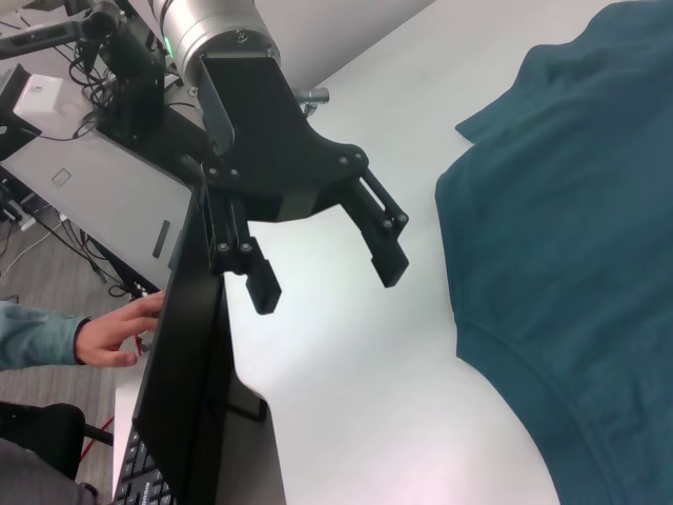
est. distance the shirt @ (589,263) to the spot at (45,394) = 2013mm
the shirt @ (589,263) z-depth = 377mm
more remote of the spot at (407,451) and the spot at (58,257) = the spot at (58,257)
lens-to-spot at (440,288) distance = 434mm
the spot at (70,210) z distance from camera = 1291mm
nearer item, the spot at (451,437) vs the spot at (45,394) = the spot at (451,437)
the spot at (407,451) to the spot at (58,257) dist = 2619mm
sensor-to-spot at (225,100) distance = 298mm
